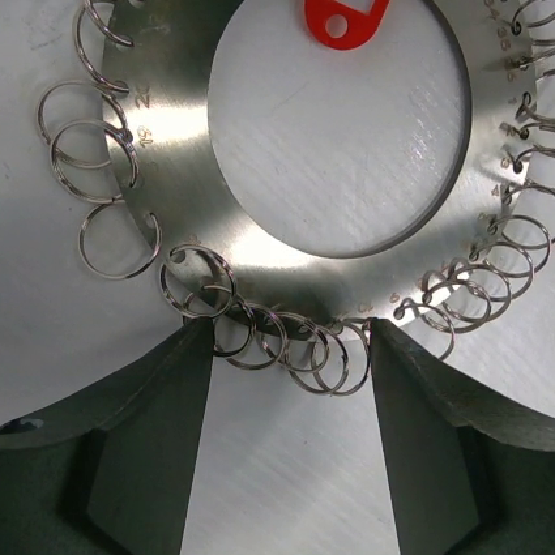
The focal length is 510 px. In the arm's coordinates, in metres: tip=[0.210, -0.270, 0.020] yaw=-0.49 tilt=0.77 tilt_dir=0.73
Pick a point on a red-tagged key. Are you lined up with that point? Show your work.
Red-tagged key: pixel (341, 26)
Spot straight below the gripper: (279, 320)
Offset right in the picture ≈ 0.018 m
Offset up in the picture ≈ 0.085 m
Picture right, in the arm's axes = (cos(yaw), sin(yaw)) = (cos(-0.49), sin(-0.49)) = (0.882, -0.471)
Picture up, in the arm's axes = (-sin(yaw), cos(yaw)) = (0.471, 0.882)
Move = offset right × picture right + offset up × picture up = 0.018 × (0.882, -0.471) + 0.085 × (0.471, 0.882) = (0.056, 0.066) m
Target = tip + move = (0.210, -0.270) + (0.056, 0.066) = (0.266, -0.204) m
Length of the move = √(0.056² + 0.066²) = 0.087 m
Lined up (within 0.02 m)? 0.087 ≥ 0.02, so no
